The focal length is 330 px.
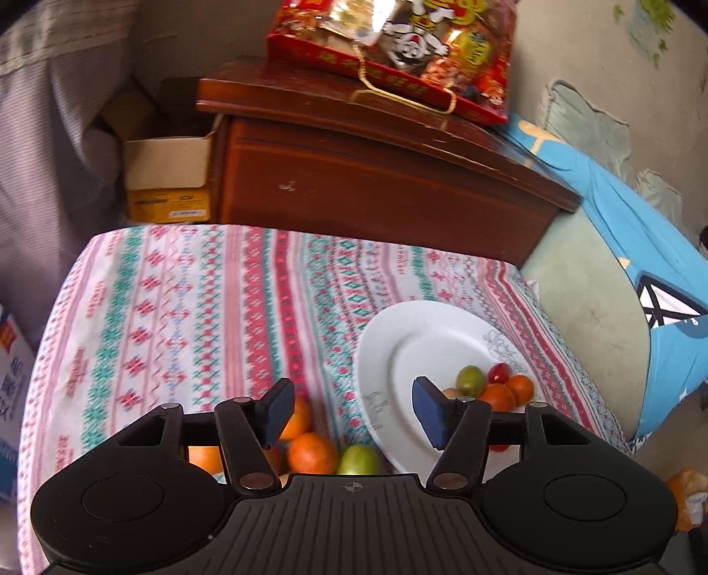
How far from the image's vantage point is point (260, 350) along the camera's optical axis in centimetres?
25.2

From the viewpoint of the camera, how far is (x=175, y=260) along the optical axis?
27.6cm

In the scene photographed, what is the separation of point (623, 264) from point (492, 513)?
435 mm

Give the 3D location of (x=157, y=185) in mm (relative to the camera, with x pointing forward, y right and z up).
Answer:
(370, -269, 163)

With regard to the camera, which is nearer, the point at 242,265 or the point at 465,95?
the point at 242,265

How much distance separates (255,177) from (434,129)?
0.176 m

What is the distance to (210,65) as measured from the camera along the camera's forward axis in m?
0.478

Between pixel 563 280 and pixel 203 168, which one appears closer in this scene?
pixel 203 168

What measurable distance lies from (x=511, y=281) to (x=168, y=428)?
481 millimetres

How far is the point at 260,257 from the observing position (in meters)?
0.314

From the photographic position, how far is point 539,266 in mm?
466

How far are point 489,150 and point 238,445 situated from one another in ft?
1.139

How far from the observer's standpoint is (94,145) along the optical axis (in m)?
0.274

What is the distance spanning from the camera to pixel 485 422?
85 millimetres

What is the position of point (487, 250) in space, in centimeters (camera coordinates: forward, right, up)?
(43.6, 18.6, 7.9)

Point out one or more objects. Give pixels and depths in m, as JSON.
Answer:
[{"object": "cardboard box", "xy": [165, 176], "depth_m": 0.365}, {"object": "dark wooden cabinet", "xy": [380, 194], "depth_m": 0.334}, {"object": "red snack bag", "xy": [398, 53], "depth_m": 0.374}]

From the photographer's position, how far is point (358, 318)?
30.3cm
